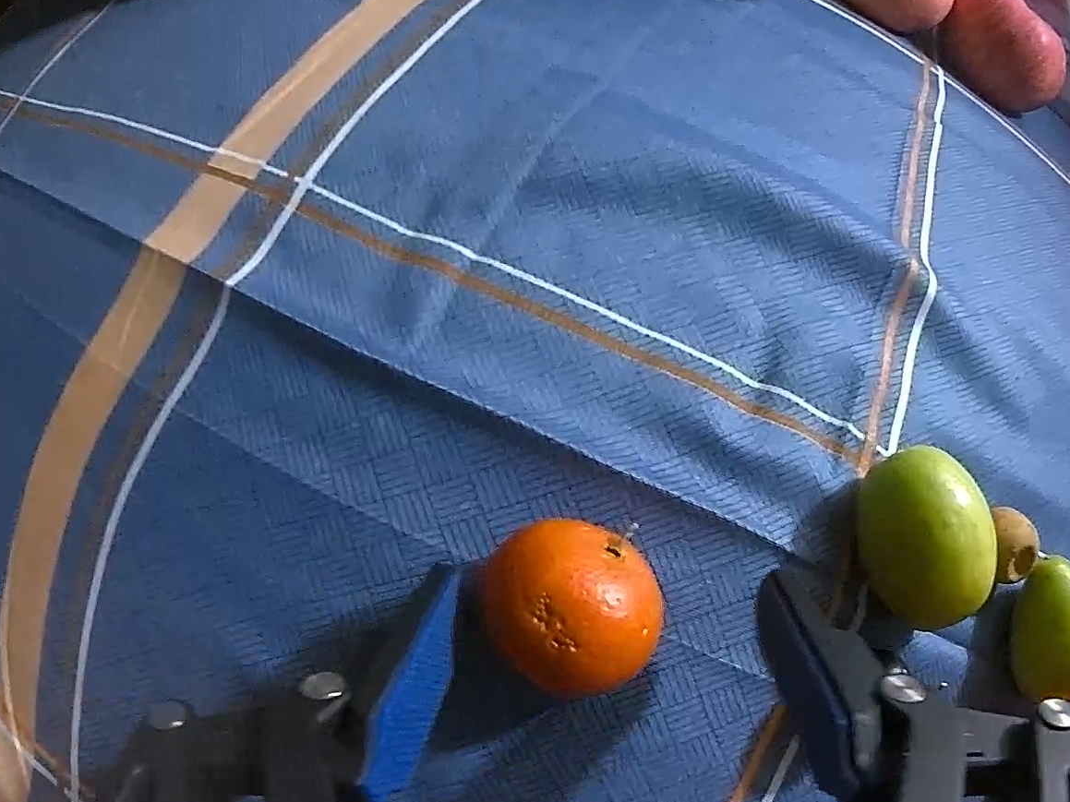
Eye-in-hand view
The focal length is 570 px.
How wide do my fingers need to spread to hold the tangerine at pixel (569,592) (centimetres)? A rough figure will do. 4 cm or so.
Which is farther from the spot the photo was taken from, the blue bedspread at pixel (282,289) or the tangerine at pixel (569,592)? I'd go with the blue bedspread.
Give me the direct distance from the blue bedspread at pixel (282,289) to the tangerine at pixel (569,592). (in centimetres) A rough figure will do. Straight line: 11 cm.
